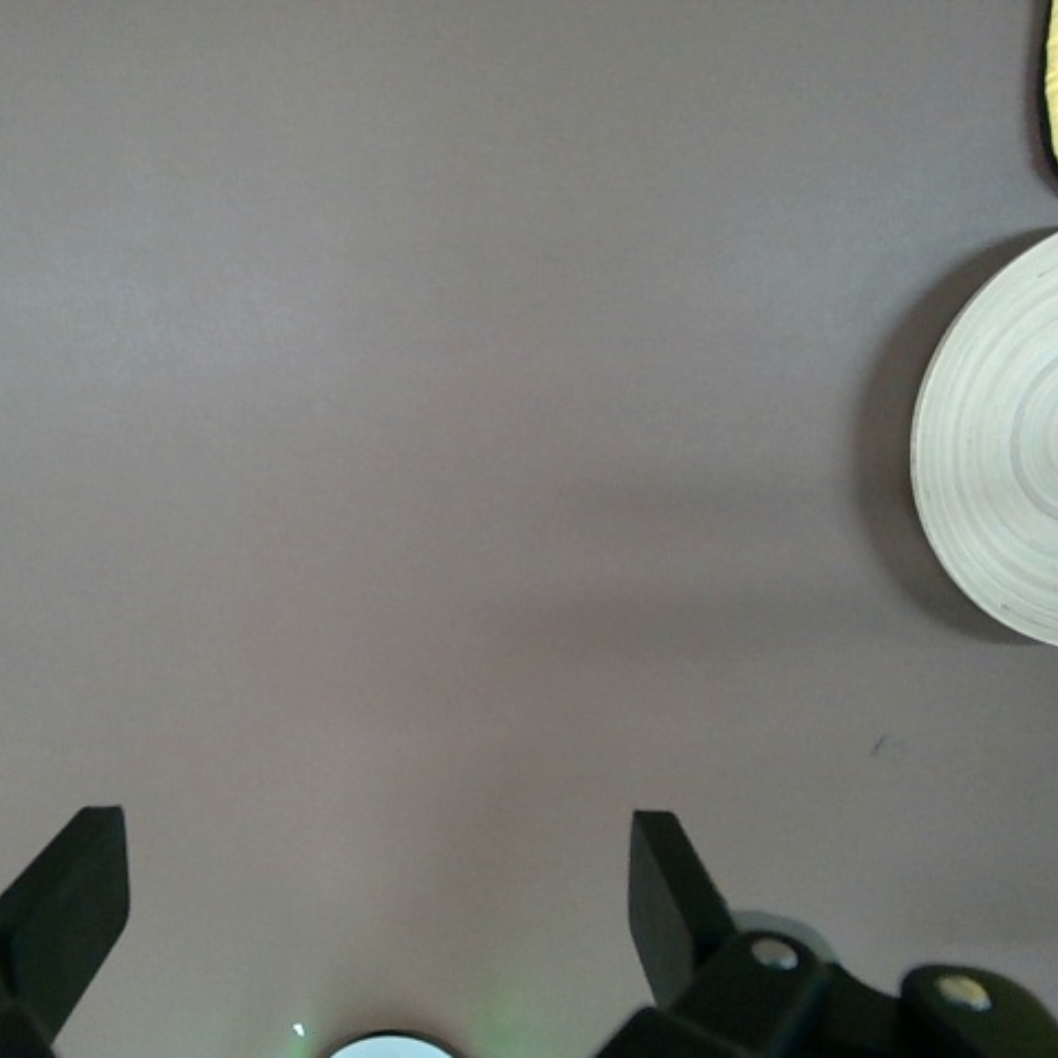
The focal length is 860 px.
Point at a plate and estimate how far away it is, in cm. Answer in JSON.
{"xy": [1021, 435], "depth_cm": 59.4}
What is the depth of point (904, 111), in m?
0.576
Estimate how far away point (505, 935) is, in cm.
68.6
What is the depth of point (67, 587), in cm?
63.7
